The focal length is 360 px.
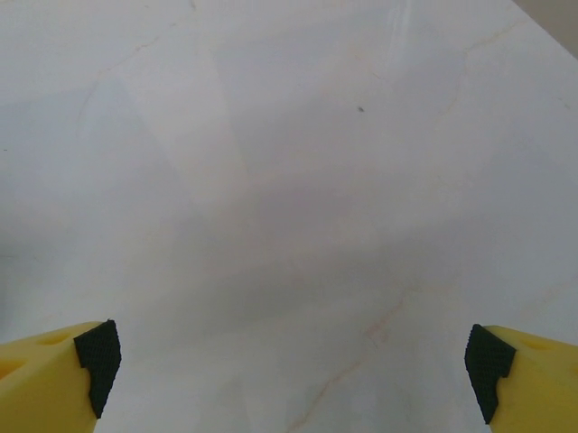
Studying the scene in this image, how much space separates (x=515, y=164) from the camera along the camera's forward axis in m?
0.20

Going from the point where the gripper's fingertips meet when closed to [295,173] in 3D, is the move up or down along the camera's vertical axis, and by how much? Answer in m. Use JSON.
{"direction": "up", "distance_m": 0.059}

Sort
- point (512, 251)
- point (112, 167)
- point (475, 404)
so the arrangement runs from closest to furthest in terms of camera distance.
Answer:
1. point (475, 404)
2. point (512, 251)
3. point (112, 167)

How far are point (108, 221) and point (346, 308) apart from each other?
14.2cm

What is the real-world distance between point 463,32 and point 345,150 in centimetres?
14.4

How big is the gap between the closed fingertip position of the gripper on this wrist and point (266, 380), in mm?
77

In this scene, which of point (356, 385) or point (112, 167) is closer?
point (356, 385)

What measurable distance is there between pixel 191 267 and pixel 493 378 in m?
0.14

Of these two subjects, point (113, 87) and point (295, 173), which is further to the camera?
point (113, 87)

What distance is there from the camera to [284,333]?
0.17 metres

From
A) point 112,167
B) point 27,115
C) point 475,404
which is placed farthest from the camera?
point 27,115

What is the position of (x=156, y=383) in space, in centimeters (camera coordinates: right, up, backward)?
(-6.0, -7.7, -16.1)

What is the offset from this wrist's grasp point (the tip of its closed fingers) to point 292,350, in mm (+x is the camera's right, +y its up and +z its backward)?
(1, -29, -71)

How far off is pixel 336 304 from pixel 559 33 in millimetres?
262

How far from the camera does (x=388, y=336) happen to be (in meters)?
0.16

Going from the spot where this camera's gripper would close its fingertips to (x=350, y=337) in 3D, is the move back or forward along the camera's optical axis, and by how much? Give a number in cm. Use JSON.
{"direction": "forward", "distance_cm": 7.1}

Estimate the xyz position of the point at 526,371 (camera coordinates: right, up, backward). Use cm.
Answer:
(4.9, -3.2, -7.2)

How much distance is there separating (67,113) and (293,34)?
0.578 feet

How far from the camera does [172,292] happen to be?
18.2 centimetres

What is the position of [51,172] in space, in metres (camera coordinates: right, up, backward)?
(-0.151, 0.028, -0.225)

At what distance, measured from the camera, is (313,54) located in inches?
10.29

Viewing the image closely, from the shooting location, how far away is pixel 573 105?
22.2 centimetres

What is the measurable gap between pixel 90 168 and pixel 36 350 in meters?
0.18

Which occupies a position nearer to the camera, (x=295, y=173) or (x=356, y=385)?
(x=356, y=385)

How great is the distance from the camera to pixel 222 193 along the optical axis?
0.21 meters

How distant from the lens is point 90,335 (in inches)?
3.27

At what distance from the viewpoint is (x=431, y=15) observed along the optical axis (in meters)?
0.27
